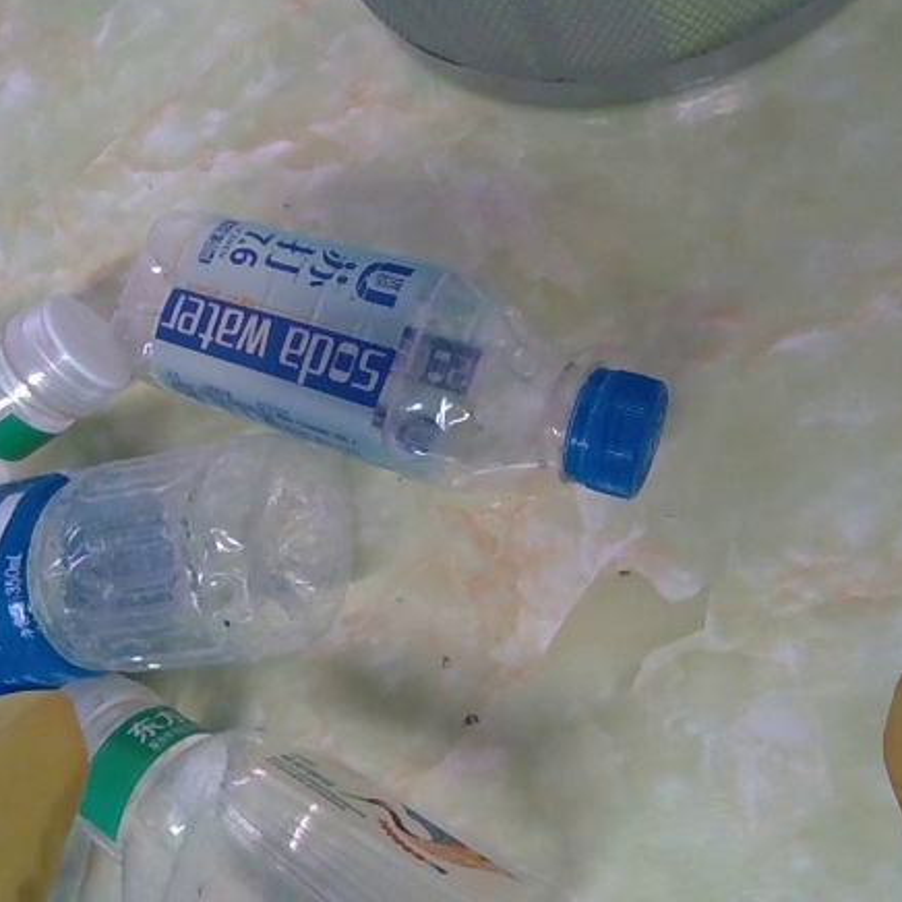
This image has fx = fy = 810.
**Question:** Which way does the blue-capped bottle located at (375, 354) slide in the picture if it's pulled away from the blue-labelled bottle located at (187, 559), left or right?
**Answer:** right

**Question:** Pushing a blind up over this picture from the bottom, which disappears first: the blue-labelled bottle located at (187, 559) or the blue-capped bottle located at (375, 354)?
**Answer:** the blue-labelled bottle

**Question:** Which way should a virtual pan shift the view, right or left, so that the blue-labelled bottle located at (187, 559) drifts toward the edge?
**Answer:** right

